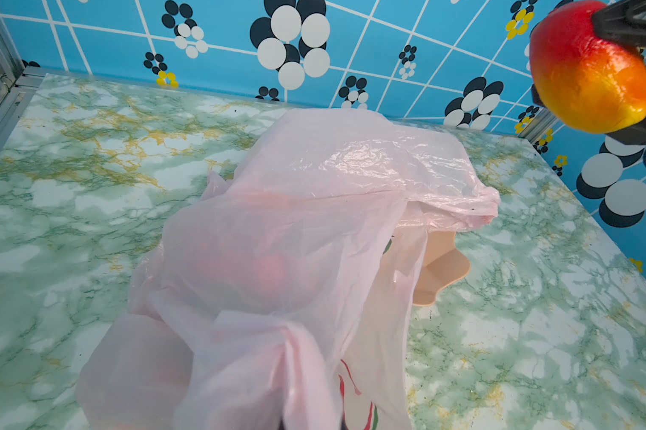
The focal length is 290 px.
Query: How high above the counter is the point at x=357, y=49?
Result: 4.2 in
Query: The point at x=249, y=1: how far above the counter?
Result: 5.6 in
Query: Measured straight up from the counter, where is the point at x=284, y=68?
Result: 1.8 in
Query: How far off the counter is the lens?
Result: 13.3 in
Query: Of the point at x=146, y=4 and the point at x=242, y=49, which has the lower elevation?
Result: the point at x=242, y=49
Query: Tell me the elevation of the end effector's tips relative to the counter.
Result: 9.3 in
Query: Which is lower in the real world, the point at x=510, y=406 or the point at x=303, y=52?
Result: the point at x=510, y=406
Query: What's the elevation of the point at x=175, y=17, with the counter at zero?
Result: 3.8 in
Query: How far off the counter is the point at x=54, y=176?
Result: 0.0 in
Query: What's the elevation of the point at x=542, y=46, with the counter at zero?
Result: 11.7 in
